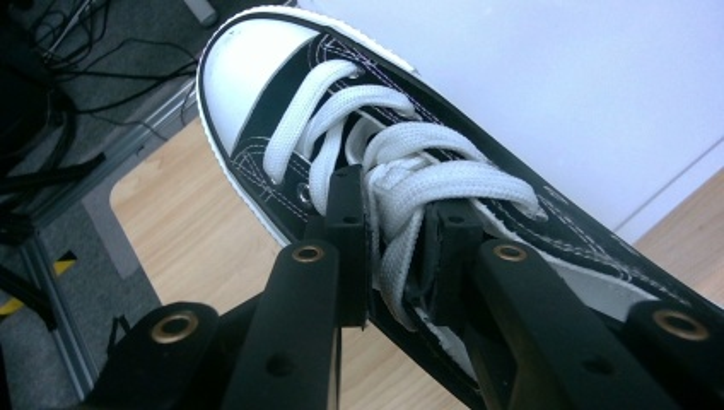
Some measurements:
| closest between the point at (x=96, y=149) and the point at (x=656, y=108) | point at (x=656, y=108) |
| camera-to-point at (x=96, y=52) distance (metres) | 1.50 |
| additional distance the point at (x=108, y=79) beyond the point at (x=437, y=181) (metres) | 1.35 |
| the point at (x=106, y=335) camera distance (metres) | 1.17 |
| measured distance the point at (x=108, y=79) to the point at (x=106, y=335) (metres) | 0.97 |
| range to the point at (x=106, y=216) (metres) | 1.28 |
